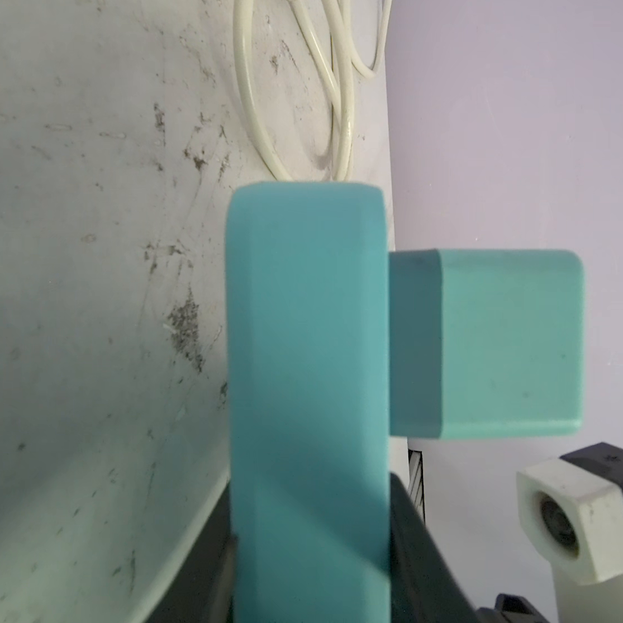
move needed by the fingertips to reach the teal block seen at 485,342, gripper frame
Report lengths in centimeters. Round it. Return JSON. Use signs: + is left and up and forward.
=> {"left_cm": -4, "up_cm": 4, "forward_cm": 1}
